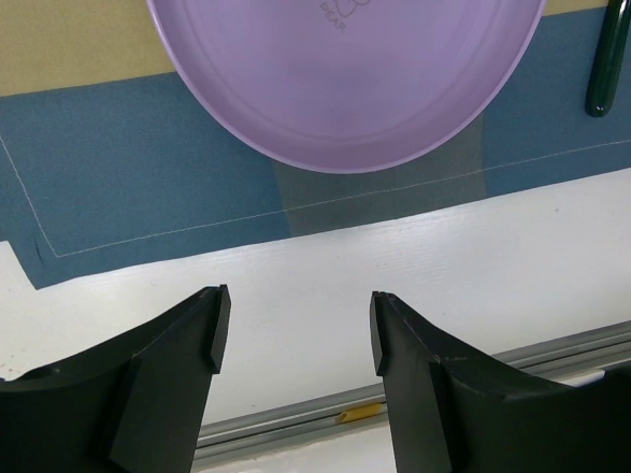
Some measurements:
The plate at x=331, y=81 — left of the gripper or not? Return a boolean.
False
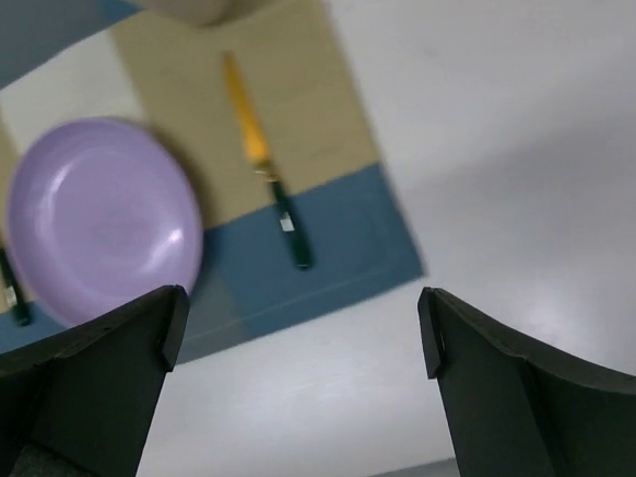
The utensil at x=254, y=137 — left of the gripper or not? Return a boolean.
True
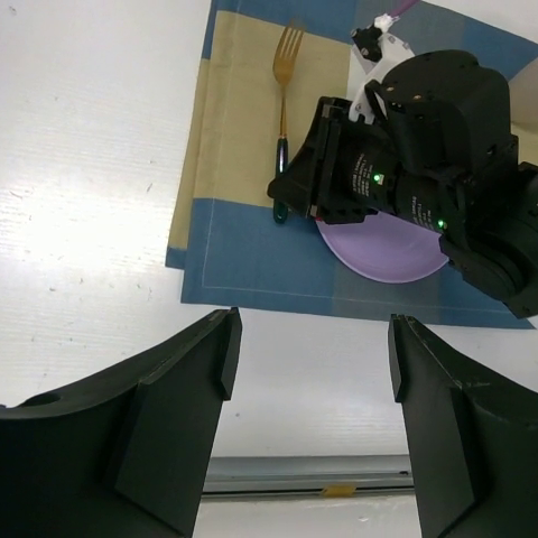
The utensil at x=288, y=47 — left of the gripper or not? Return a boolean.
True
